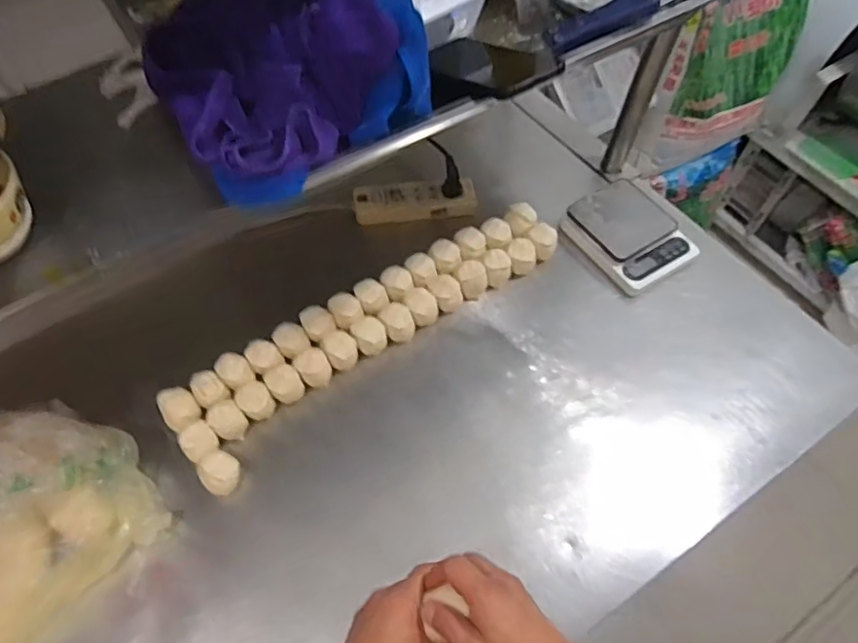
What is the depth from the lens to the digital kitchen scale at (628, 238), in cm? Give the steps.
Edge pixels: (588, 194), (670, 275)
Actual size parallel to the image plane ≈ 17.4 cm
Size in the image = √((670 − 588)² + (275 − 194)²) = 115 px
Focal length ≈ 590 px
Depth = focal length × actual size ÷ size in the image = 590 × 17.4 ÷ 115 = 89.3 cm
